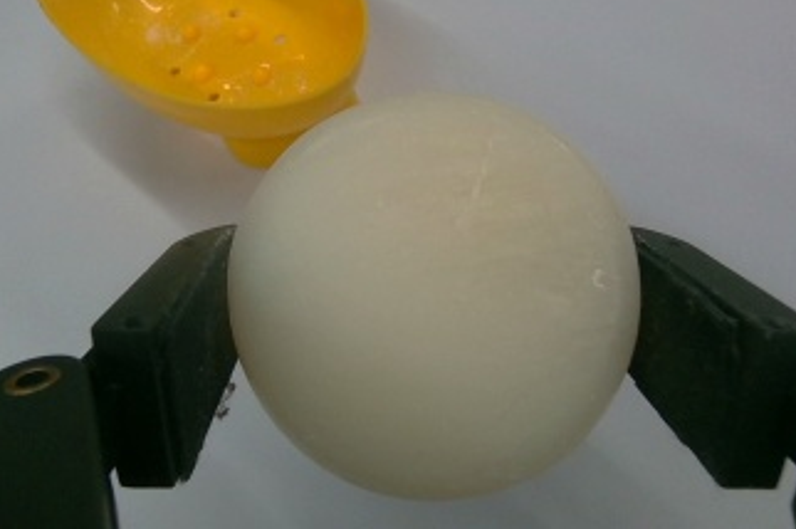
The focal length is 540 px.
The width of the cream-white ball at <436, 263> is 63 mm.
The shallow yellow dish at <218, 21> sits 195 mm from the camera.
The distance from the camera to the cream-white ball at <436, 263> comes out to 78 mm.
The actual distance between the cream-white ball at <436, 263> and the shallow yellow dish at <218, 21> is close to 158 mm.
